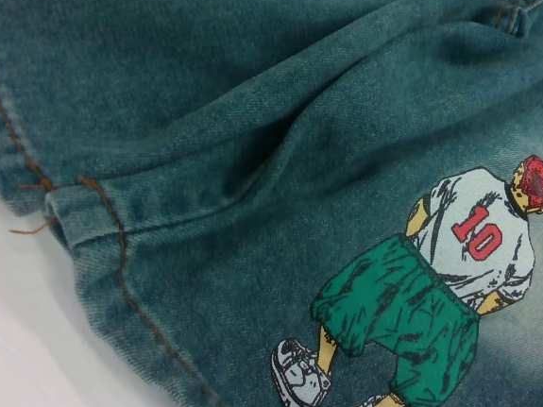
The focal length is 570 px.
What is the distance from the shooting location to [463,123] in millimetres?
273

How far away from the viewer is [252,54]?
24.6 centimetres

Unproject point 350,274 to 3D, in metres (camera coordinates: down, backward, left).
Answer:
(0.028, -0.225, -0.031)

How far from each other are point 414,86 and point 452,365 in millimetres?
120

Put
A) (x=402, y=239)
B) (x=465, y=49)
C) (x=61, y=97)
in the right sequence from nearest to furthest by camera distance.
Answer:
(x=61, y=97)
(x=402, y=239)
(x=465, y=49)

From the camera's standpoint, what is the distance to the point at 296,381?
7.94 inches

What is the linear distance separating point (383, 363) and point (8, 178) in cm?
14.8

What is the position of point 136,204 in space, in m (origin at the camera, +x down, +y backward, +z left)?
(0.000, -0.191, 0.045)

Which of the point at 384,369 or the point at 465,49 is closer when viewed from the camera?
the point at 384,369

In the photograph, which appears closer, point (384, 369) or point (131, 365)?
point (131, 365)

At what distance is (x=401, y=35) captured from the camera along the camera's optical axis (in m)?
0.257

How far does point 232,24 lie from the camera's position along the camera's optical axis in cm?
24.6

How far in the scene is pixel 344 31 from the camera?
23.9 centimetres

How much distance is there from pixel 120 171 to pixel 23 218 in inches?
1.37

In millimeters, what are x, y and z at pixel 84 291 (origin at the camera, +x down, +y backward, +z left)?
(28, -182, 59)

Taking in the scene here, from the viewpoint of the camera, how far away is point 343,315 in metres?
0.218

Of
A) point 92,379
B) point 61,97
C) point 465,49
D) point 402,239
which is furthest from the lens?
point 465,49

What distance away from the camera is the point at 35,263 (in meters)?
0.185

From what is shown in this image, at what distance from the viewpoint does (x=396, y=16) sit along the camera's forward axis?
0.827 ft

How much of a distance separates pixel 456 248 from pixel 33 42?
189mm

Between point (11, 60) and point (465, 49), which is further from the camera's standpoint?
point (465, 49)

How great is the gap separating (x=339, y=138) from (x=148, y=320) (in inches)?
4.10

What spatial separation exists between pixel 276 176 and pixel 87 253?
0.247 feet
